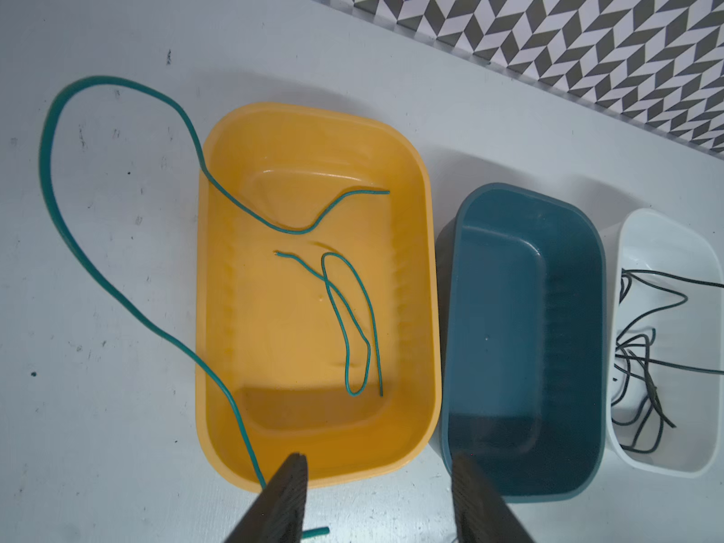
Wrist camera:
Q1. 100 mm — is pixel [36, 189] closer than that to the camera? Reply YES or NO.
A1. NO

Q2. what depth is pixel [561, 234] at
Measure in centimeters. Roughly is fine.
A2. 32 cm

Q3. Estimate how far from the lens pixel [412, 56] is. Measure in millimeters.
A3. 365 mm

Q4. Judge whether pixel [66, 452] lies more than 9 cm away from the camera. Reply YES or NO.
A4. YES

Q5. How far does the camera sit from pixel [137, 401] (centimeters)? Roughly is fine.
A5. 23 cm

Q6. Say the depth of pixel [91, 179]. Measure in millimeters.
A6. 250 mm

